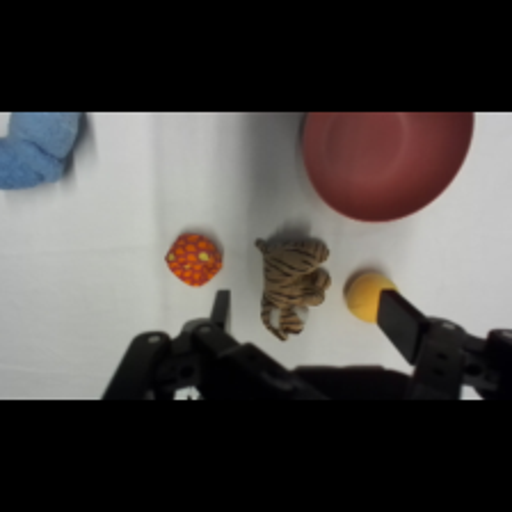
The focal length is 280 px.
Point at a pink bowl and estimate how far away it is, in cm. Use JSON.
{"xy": [366, 165], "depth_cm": 34.9}
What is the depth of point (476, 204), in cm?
36.6
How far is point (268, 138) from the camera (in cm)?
34.5
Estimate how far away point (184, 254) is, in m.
0.347
